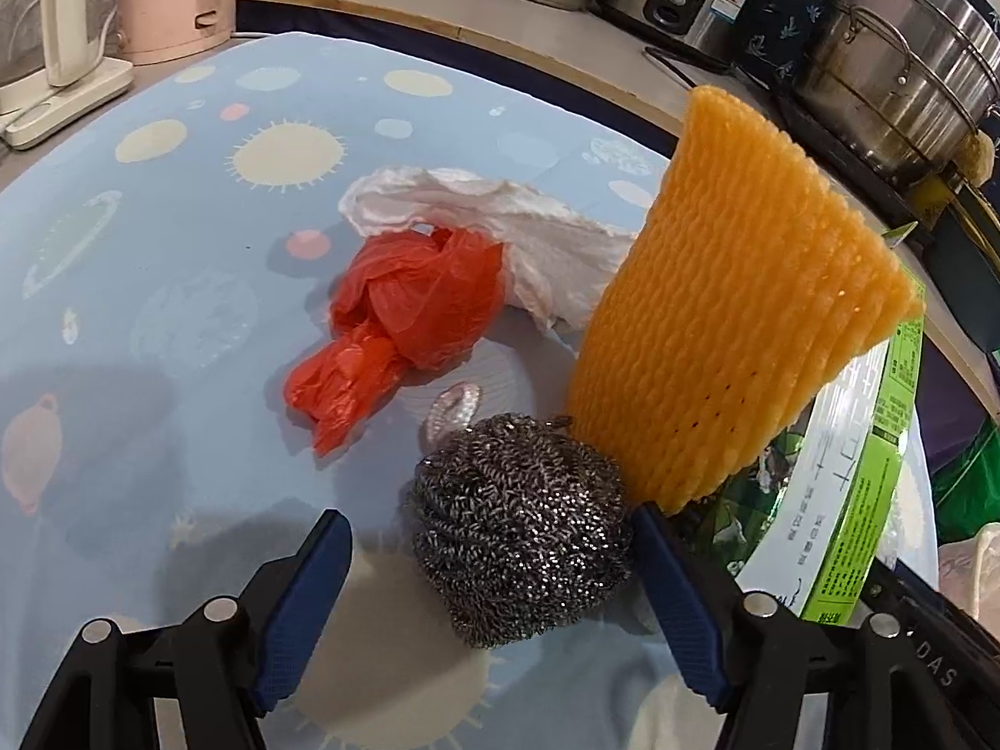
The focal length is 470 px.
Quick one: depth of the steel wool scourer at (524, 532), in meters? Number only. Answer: 0.097
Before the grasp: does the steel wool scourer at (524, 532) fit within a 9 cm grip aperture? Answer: yep
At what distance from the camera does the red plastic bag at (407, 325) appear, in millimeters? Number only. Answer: 139
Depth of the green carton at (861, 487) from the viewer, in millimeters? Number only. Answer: 111
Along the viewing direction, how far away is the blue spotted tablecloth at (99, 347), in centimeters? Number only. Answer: 13.5
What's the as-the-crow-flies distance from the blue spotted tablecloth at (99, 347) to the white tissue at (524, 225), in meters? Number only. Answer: 0.164
